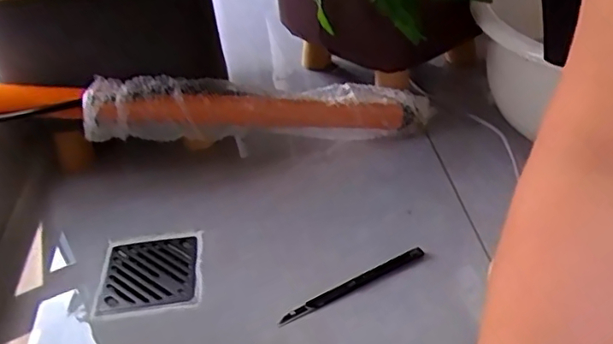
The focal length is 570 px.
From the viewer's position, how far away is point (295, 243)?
0.620 metres

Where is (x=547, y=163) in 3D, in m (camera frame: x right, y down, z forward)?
(0.104, -0.004, 0.248)

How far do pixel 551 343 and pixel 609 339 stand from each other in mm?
23

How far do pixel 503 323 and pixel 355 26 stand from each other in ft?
1.846

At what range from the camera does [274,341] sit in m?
0.523

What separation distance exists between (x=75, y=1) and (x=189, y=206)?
0.867ft

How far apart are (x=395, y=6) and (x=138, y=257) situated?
400 millimetres

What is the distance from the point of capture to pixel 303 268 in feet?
1.904

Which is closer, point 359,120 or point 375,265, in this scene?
point 375,265

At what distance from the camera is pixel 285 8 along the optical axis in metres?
0.858

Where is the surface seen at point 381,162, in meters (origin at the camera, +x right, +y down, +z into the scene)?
(0.095, -0.012, 0.726)

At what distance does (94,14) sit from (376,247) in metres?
0.410

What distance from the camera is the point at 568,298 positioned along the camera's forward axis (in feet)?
0.762

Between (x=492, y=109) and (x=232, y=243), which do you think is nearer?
(x=232, y=243)

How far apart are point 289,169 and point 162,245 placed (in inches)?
8.19

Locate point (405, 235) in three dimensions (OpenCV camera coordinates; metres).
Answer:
(0.104, 0.067, 0.599)

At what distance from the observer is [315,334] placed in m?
0.526

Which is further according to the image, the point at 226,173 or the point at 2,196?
the point at 226,173

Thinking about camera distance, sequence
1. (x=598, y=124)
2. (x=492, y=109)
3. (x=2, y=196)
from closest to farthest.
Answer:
(x=598, y=124)
(x=2, y=196)
(x=492, y=109)

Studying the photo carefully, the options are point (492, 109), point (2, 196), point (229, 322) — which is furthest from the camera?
point (492, 109)

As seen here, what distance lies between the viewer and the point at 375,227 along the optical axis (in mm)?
617

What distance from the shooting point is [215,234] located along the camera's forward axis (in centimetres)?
64.0

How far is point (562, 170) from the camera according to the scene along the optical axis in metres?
0.238
